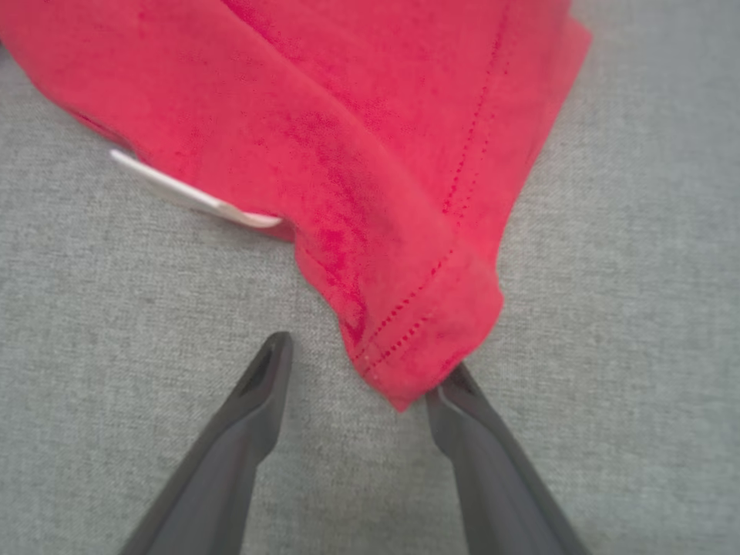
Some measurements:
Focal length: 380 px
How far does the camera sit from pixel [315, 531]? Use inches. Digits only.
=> 4
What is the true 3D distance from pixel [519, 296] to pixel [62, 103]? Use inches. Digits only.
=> 6
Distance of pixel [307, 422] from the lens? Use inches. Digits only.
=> 4
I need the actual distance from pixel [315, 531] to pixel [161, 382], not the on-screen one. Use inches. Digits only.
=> 2
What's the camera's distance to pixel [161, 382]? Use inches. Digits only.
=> 4
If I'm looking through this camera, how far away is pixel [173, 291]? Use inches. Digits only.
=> 4
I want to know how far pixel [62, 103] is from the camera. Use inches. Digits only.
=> 4
